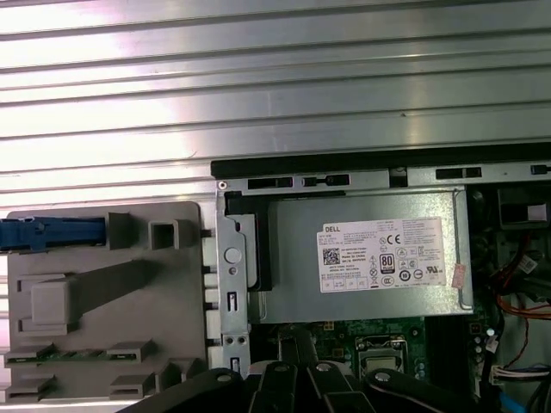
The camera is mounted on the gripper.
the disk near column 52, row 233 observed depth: 0.262 m
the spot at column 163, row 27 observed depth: 0.382 m
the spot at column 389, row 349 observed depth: 0.340 m
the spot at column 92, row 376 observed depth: 0.365 m
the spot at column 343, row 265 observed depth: 0.210 m
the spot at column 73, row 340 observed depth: 0.368 m
